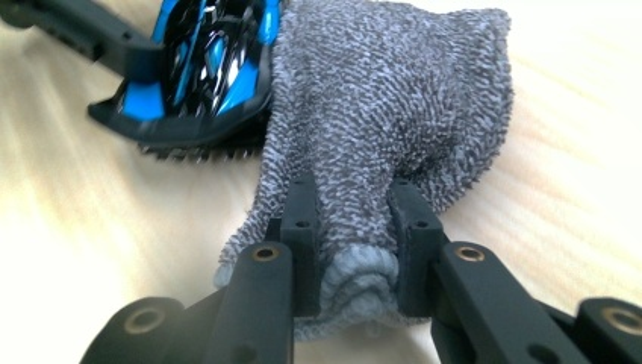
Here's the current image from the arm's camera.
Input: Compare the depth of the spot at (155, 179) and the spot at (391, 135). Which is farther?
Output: The spot at (155, 179)
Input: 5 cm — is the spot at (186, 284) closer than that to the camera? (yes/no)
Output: No
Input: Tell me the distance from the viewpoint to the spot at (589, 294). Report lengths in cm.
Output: 10.4 cm
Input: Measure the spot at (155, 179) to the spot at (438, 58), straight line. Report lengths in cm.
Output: 12.1 cm
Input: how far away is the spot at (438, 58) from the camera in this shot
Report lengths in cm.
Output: 10.0 cm
